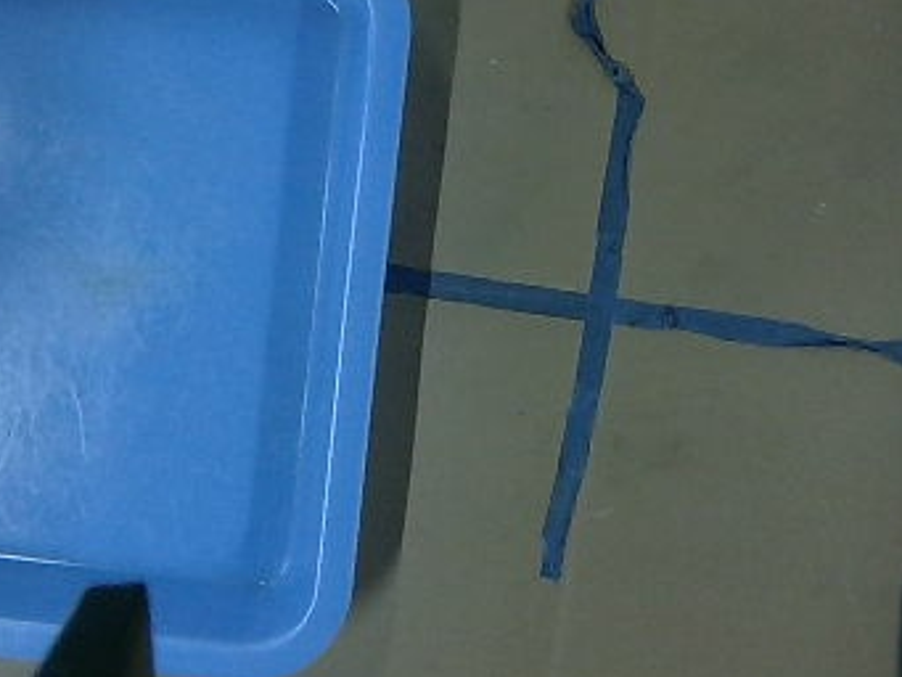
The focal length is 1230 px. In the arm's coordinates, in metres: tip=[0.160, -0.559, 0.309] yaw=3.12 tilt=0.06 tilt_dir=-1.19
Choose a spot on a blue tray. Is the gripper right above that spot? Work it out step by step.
Blue tray: pixel (120, 101)
Spot straight below the gripper: (482, 274)
Error right in the picture: about -0.129 m
Error up in the picture: about 0.066 m
Picture right, in the arm's axes = (cos(yaw), sin(yaw)) = (cos(3.12), sin(3.12)) = (-1.000, 0.022)
Picture up, in the arm's axes = (-sin(yaw), cos(yaw)) = (-0.022, -1.000)
Move = error right * picture right + error up * picture up = -0.129 * (-1.000, 0.022) + 0.066 * (-0.022, -1.000) = (0.128, -0.069) m
New position = tip + move = (0.160, -0.559) + (0.128, -0.069) = (0.288, -0.628) m
Length of the move = sqrt(0.128^2 + (-0.069)^2) = 0.145 m
Lined up (within 0.02 m)? 0.145 >= 0.02, so no
